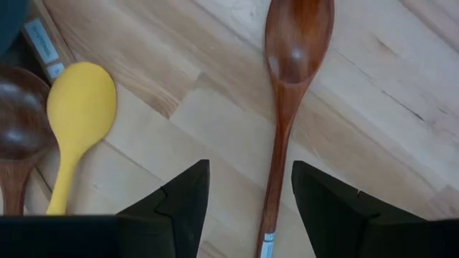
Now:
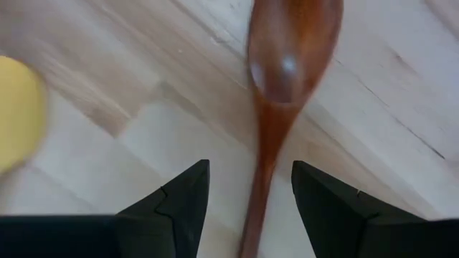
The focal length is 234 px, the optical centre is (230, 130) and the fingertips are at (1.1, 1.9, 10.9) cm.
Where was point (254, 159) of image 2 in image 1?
[274, 128]
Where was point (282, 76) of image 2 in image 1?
[291, 63]
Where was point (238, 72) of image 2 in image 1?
[258, 62]
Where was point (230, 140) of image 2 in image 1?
[254, 115]
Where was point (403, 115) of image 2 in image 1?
[389, 88]
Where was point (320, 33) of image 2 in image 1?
[318, 28]
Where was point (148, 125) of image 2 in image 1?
[193, 108]
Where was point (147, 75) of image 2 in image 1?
[190, 69]
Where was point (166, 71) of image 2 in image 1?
[204, 64]
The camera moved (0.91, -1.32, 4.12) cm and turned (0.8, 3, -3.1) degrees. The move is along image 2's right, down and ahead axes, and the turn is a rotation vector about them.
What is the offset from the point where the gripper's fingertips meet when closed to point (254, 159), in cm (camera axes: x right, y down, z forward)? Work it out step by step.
Match in image 1: (274, 128)
Lens distortion: small
With the camera's turn undone = (274, 128) rotated by (-0.8, -3, 3.1) degrees = (261, 133)
Disparity in y = 133 - 159 = -26 px
Pixels from centre = 133 - 130 = 3 px
Depth = (focal length * move down - pixels from centre * move ahead) / disparity = (234 * (-1.32) - 3 * 4.12) / (-26) = (-308.88 - 12.36) / (-26) = -321.24 / (-26) = 12.4 cm
Right of the camera = (x - centre x) * depth / focal length = (254 - 230) * 12.4 / 234 = 1.3 cm
Down from the camera = (y - centre y) * depth / focal length = (159 - 130) * 12.4 / 234 = 1.5 cm
Offset = (right, down, depth) - fingertips = (1.3, 1.5, 12.4) - (1.1, 1.9, 10.9) = (0.2, -0.4, 1.5) cm
Between the fingers? maybe
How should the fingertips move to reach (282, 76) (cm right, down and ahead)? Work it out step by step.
Match in image 1: (291, 63)
Lens distortion: small
With the camera's turn undone = (291, 63) rotated by (-0.8, -3, 3.1) degrees = (281, 70)
Disparity in y = 70 - 76 = -6 px, too small to triangulate
Depth by eye ~ 11.7 cm
Right of the camera = (x - centre x) * depth / focal length = (282 - 230) * 11.7 / 234 = 2.6 cm
Down from the camera = (y - centre y) * depth / focal length = (76 - 130) * 11.7 / 234 = -2.7 cm
Offset = (right, down, depth) - fingertips = (2.6, -2.7, 11.7) - (1.1, 1.9, 10.9) = (1.5, -4.6, 0.8) cm
Between the fingers? no
